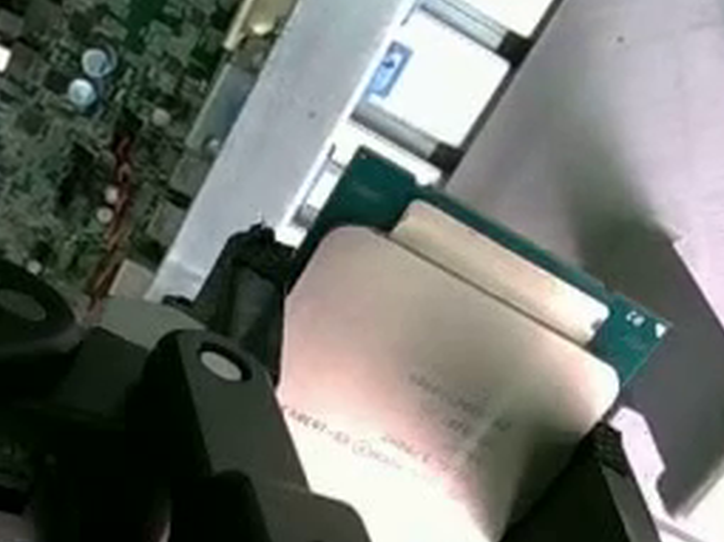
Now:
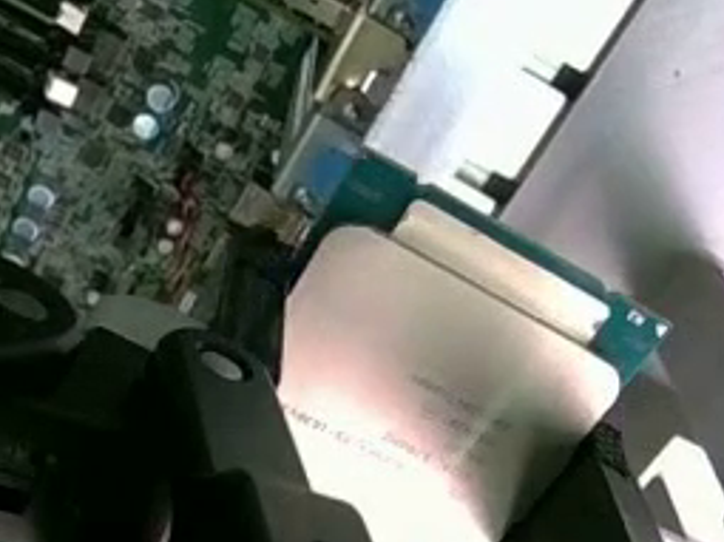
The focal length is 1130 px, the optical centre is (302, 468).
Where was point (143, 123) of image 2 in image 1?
[79, 89]
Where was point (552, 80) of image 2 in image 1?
[496, 48]
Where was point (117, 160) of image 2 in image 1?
[56, 127]
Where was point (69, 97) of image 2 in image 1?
[2, 61]
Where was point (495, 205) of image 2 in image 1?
[441, 175]
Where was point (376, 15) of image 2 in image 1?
out of view
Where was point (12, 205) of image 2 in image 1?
out of view
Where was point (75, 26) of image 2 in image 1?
out of view
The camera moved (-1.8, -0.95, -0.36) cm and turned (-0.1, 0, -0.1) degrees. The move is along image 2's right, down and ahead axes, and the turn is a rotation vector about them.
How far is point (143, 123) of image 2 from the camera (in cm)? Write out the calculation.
Same point in image 1: (79, 89)
Lens distortion: small
With the camera's turn undone = (79, 89) rotated by (0.1, 0, 0.1) degrees = (80, 86)
Disparity in x = 80 − 143 = -63 px
Pixels from centre = 80 − 302 = -222 px
Depth = (focal length × move right − pixels from centre × move ahead) ÷ disparity = (1130 × (-1.8) − (-222) × (-0.36)) ÷ (-63) = (-2034 − 79.92) ÷ (-63) = -2113.92 ÷ (-63) = 33.6 cm
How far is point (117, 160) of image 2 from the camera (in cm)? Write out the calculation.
Same point in image 1: (56, 127)
Lens distortion: small
With the camera's turn undone = (56, 127) rotated by (0.1, 0, 0.1) degrees = (56, 124)
Disparity in x = 56 − 117 = -61 px
Pixels from centre = 56 − 302 = -246 px
Depth = (focal length × move right − pixels from centre × move ahead) ÷ disparity = (1130 × (-1.8) − (-246) × (-0.36)) ÷ (-61) = (-2034 − 88.56) ÷ (-61) = -2122.56 ÷ (-61) = 34.8 cm
